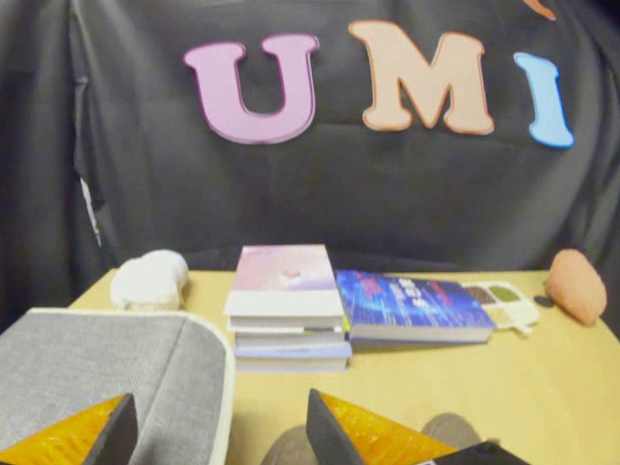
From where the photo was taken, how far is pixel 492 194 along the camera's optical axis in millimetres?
841

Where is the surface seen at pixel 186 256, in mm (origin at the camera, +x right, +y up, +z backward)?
(-350, -75, -903)

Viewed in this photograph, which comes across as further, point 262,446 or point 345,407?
point 262,446

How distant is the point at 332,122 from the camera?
31.07 inches

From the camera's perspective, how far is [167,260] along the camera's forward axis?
0.61 m

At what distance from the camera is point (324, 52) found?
711 mm

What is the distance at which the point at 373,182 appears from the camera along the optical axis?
84.8 centimetres

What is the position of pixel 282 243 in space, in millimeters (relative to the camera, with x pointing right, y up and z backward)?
(-73, -33, -917)

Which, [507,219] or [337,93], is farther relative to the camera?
[507,219]

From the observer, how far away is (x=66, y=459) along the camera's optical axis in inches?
2.22

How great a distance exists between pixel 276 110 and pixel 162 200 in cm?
40.9

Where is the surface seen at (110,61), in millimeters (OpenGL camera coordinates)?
(-490, 562, -680)

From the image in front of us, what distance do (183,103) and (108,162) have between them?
0.904ft

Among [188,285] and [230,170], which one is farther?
[230,170]

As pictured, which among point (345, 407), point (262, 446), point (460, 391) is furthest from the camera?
point (460, 391)

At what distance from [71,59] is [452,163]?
1.06m

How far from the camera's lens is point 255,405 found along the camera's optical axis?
1.256ft

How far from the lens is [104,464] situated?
0.07 meters

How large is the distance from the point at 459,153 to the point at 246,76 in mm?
576

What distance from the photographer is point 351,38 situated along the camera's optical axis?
69.2 cm

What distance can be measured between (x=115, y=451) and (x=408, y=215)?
34.65 inches

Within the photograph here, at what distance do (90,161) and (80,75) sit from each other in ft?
0.97

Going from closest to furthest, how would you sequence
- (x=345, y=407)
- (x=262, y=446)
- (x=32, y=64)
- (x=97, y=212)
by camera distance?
(x=345, y=407), (x=262, y=446), (x=32, y=64), (x=97, y=212)
